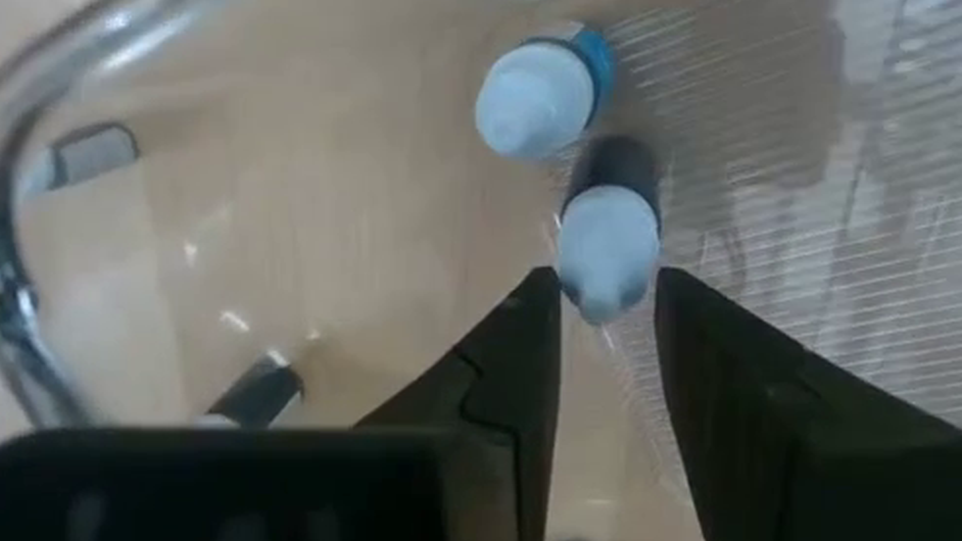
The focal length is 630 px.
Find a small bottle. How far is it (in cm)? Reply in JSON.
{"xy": [549, 79], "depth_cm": 10.5}
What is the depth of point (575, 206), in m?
0.102
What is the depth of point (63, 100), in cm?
16.9
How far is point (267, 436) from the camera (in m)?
0.037
